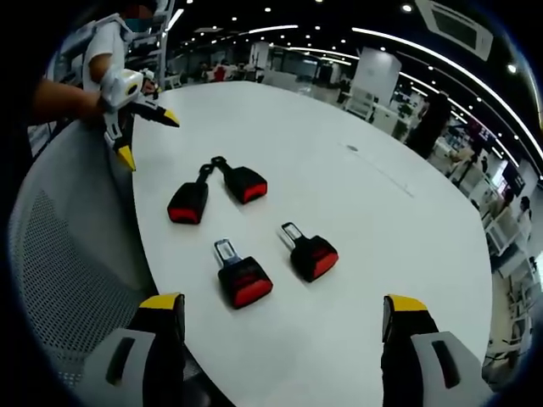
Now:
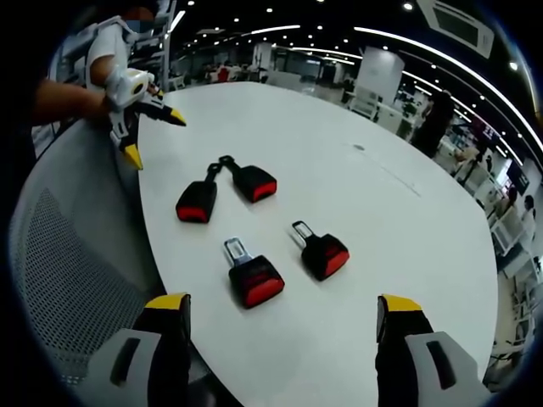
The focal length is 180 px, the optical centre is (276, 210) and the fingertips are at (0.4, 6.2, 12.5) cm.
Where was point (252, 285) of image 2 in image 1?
[241, 286]
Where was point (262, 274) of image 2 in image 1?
[251, 275]
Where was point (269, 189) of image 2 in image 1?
[259, 190]
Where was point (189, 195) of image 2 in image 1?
[181, 196]
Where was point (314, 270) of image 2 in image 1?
[302, 271]
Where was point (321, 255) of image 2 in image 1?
[309, 257]
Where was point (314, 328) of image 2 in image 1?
[303, 329]
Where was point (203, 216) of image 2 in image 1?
[194, 217]
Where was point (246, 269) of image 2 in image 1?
[235, 270]
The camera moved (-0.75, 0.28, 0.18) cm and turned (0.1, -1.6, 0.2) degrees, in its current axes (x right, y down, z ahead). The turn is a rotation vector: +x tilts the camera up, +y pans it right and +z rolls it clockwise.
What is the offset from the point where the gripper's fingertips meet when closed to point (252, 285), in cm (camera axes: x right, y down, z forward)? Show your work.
In image 1: (241, 286)
Lens distortion: small
Without the rotation = (241, 286) rotated by (-0.1, 1.6, -0.2) degrees = (246, 286)
Parallax in x = 246 - 252 = -6 px, too small to triangulate
Estimated depth ≈ 17.7 cm
Right of the camera ≈ -2.6 cm
Down from the camera ≈ 7.9 cm
Offset = (right, down, depth) - fingertips = (-2.6, 7.9, 17.7) - (0.4, 6.2, 12.5) = (-3.0, 1.7, 5.2) cm
Between the fingers? no
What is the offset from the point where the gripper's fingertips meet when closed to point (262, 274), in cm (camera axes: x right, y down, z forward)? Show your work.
In image 1: (251, 275)
Lens distortion: small
Without the rotation = (251, 275) rotated by (-0.1, 1.6, -0.2) degrees = (256, 275)
Parallax in x = 256 - 262 = -6 px, too small to triangulate
Estimated depth ≈ 18.7 cm
Right of the camera ≈ -1.6 cm
Down from the camera ≈ 7.0 cm
Offset = (right, down, depth) - fingertips = (-1.6, 7.0, 18.7) - (0.4, 6.2, 12.5) = (-2.0, 0.8, 6.2) cm
Between the fingers? no
